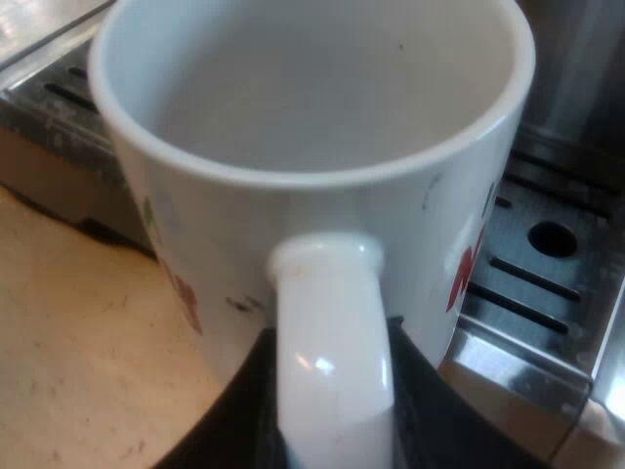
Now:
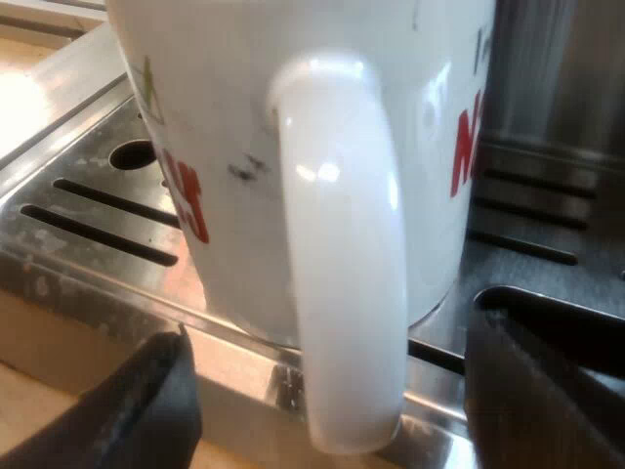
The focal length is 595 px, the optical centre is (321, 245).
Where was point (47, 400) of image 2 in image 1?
[52, 227]
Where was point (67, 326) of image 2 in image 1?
[74, 168]
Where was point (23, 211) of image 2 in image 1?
[46, 89]
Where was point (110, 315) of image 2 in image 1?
[104, 163]
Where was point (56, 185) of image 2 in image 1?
[70, 73]
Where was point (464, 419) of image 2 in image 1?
hidden
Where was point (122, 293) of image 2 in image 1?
[112, 151]
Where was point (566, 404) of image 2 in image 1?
on the gripper
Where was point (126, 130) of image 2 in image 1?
hidden
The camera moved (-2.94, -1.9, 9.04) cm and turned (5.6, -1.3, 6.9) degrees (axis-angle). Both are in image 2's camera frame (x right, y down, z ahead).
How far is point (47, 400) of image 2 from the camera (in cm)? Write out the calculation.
Same point in image 1: (52, 227)
Lens distortion: small
Corrected for the turn = (52, 227) rotated by (-5.6, 1.3, -6.9) degrees = (70, 316)
Shift in y = 316 - 400 = -84 px
Pixels from centre = 316 - 245 = 71 px
Depth = (focal length × move down - pixels from centre × move ahead) / shift = (595 × (-1.9) - 71 × 9.04) / (-84) = (-1130.5 - 641.84) / (-84) = -1772.34 / (-84) = 21.1 cm
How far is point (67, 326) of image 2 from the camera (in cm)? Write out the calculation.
Same point in image 1: (74, 168)
Lens distortion: small
Corrected for the turn = (74, 168) rotated by (-5.6, 1.3, -6.9) degrees = (87, 256)
Shift in y = 256 - 326 = -70 px
Pixels from centre = 256 - 245 = 11 px
Depth = (focal length × move down - pixels from centre × move ahead) / shift = (595 × (-1.9) - 11 × 9.04) / (-70) = (-1130.5 - 99.44) / (-70) = -1229.94 / (-70) = 17.6 cm
